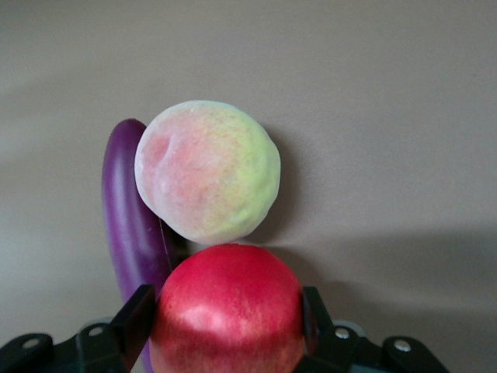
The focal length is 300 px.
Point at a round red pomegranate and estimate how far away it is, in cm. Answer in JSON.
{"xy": [228, 318], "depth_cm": 12.3}
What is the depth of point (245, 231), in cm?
15.3
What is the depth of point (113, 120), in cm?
24.5
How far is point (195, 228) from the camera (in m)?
0.14
